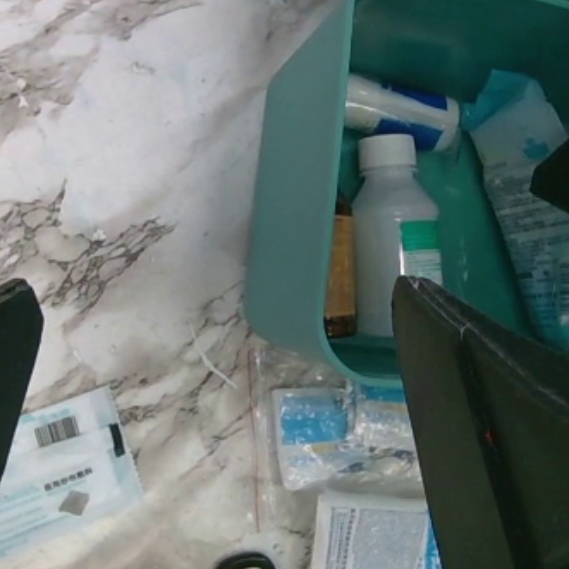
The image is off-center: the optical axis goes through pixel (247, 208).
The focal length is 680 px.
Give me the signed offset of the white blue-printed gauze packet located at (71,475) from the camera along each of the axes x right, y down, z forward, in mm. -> -83, 126, 316
